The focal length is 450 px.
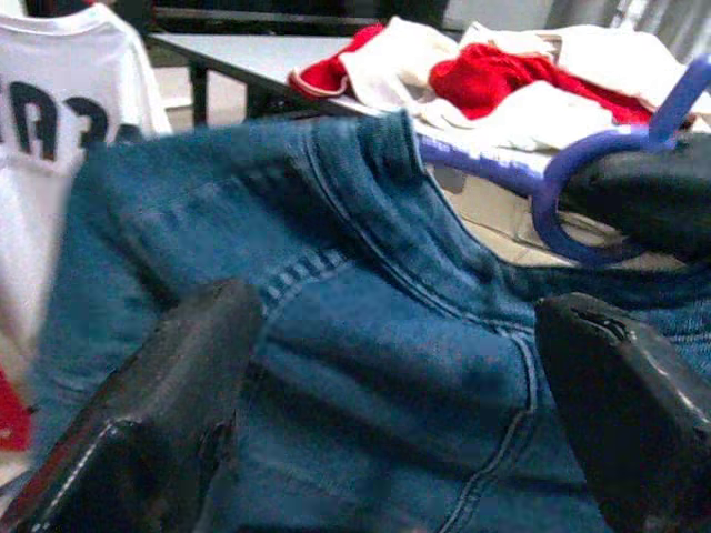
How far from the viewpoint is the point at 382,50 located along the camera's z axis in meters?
0.628

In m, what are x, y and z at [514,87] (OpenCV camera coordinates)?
(0.201, -0.234, 0.586)

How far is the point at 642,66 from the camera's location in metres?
0.661

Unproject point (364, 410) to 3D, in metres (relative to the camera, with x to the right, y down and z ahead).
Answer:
(0.001, 0.045, 0.141)

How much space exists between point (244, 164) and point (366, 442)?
0.097m

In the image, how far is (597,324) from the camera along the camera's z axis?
78 millimetres

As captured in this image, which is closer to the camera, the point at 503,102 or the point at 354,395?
the point at 354,395

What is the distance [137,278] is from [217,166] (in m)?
0.045

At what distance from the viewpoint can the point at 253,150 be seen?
0.418 ft

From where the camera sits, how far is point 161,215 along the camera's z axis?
134 millimetres

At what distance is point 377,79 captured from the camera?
0.611 m

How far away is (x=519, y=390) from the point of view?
0.424ft

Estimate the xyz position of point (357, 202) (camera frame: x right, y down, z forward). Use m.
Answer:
(-0.001, -0.018, 0.127)

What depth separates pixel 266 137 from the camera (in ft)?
0.418

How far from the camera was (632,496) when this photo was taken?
0.068 m

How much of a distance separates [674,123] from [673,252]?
0.109 feet

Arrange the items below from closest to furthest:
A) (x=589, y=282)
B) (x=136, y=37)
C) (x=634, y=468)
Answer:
1. (x=634, y=468)
2. (x=589, y=282)
3. (x=136, y=37)

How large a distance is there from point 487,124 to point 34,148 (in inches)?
23.69

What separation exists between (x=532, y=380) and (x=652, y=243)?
4.9 cm

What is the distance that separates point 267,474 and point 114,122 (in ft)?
1.940

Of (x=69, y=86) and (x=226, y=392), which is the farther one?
(x=69, y=86)

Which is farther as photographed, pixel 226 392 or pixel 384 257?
pixel 384 257

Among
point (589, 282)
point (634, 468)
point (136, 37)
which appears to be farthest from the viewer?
point (136, 37)
